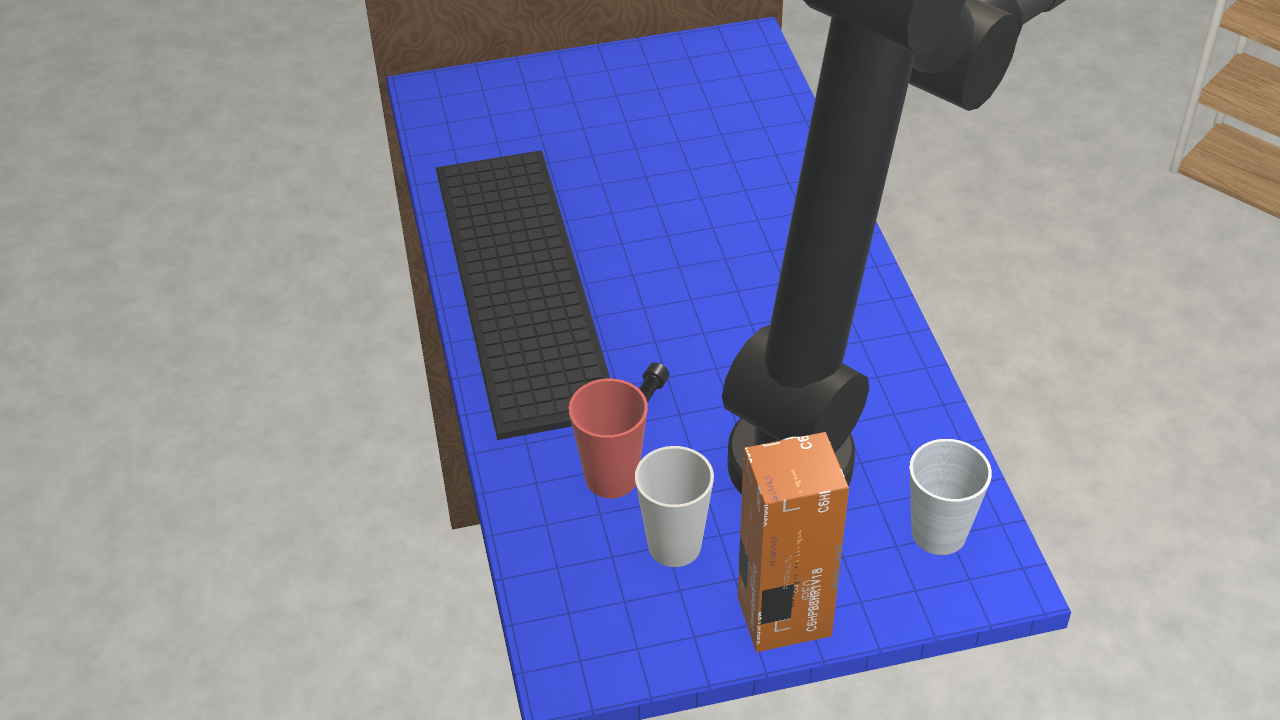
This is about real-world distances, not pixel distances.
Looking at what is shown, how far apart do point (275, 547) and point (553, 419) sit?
1242 mm

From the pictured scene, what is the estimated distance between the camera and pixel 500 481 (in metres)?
1.679

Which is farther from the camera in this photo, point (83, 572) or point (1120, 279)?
point (1120, 279)

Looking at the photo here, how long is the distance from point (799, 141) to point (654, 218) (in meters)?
0.225

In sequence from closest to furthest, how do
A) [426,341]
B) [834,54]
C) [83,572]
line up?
1. [834,54]
2. [426,341]
3. [83,572]

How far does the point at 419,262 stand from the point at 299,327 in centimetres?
85.7

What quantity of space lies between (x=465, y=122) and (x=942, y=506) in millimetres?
849

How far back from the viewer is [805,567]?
1.454 m

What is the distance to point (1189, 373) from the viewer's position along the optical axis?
9.996 feet

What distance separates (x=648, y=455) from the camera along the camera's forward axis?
1.560 meters

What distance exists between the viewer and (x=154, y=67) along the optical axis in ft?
12.275

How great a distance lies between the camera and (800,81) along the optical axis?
2120mm

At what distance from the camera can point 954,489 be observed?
63.52 inches

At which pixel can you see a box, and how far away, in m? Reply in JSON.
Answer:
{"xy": [790, 540], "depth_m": 1.419}

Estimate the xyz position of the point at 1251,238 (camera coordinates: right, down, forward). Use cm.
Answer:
(120.8, -24.0, 329.1)

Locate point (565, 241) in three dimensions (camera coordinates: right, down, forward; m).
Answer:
(-0.085, -0.135, 1.901)

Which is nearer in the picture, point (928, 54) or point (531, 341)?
point (928, 54)

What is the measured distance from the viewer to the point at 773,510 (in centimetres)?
138.3
